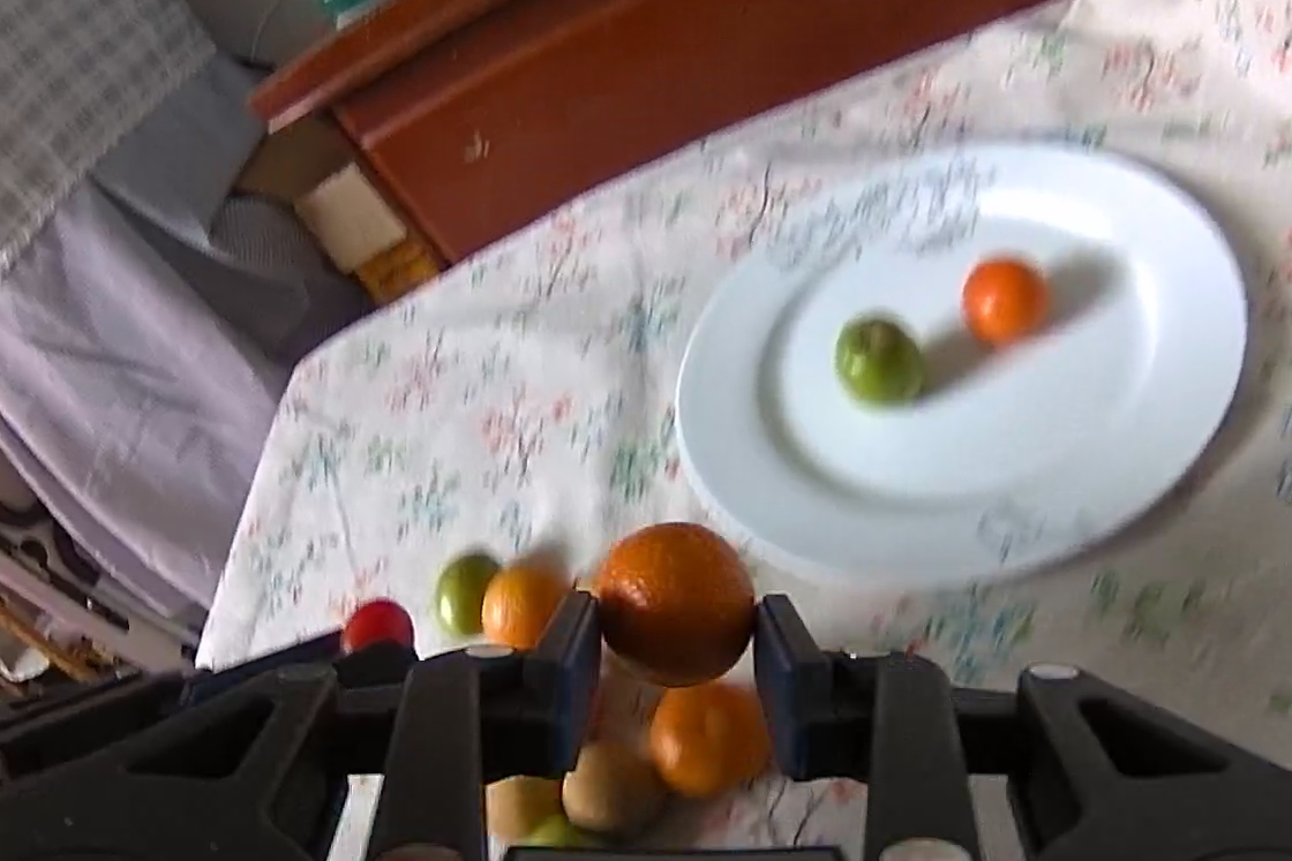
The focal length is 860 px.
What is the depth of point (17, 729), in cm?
15.3
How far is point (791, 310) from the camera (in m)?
0.334
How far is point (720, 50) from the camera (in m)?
0.404
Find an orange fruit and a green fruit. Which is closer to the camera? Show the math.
Orange fruit: pixel (673, 591), depth ≈ 13.9 cm
Green fruit: pixel (878, 357), depth ≈ 26.4 cm
Comparison: 13.9 < 26.4
Answer: orange fruit
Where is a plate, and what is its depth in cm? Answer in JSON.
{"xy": [1038, 445], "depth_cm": 24.4}
